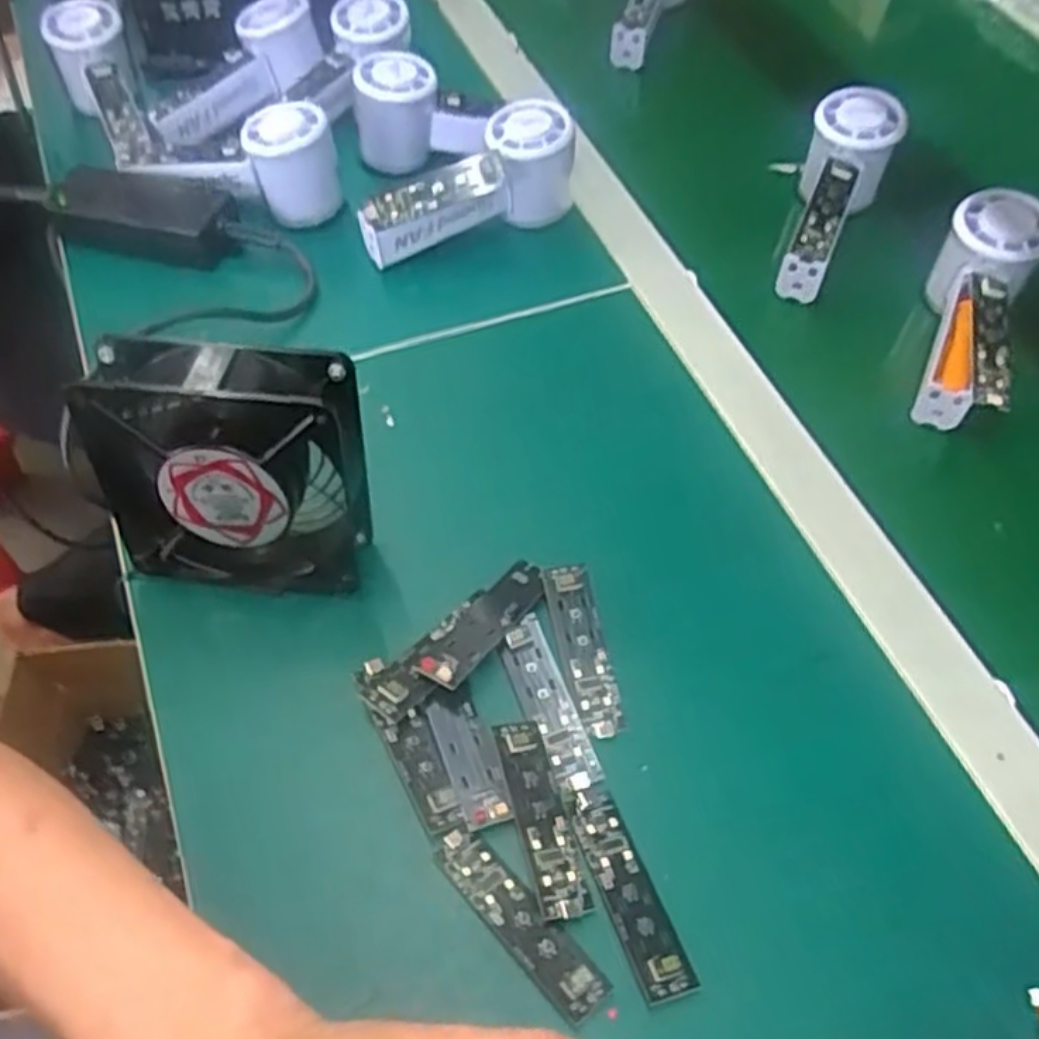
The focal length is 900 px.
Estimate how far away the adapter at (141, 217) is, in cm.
62.0
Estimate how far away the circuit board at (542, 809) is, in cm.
39.6
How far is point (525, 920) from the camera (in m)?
0.373
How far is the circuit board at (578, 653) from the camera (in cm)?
43.9
